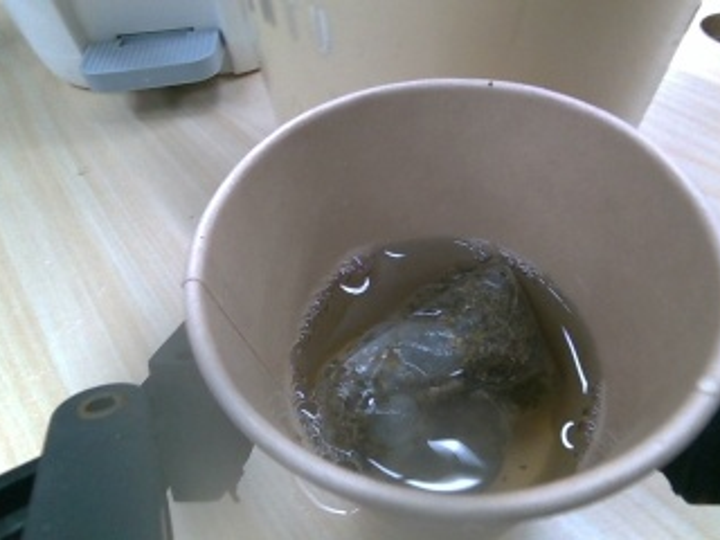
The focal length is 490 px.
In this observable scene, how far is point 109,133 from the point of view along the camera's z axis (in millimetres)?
264

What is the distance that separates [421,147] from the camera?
0.313 ft

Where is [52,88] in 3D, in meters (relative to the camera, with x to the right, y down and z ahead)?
(-0.181, -0.107, 0.298)

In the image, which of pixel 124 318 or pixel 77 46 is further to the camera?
pixel 77 46

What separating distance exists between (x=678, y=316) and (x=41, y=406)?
187 millimetres

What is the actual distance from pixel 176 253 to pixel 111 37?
14.4 cm

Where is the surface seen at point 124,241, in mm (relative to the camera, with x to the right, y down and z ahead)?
(-100, -12, 215)

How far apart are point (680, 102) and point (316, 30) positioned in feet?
0.733

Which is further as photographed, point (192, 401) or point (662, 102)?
point (662, 102)

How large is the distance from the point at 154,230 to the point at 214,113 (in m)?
0.086

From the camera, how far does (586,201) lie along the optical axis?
8.8 centimetres

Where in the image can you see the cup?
(250,226)

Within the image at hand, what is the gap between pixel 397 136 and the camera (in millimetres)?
94

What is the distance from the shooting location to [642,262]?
7.9cm

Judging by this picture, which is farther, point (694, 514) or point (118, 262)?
point (118, 262)

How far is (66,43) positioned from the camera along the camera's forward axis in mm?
266

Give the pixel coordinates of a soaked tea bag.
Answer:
[424,361]

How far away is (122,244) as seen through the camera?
21.3 cm

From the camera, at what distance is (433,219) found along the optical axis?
11.1 centimetres
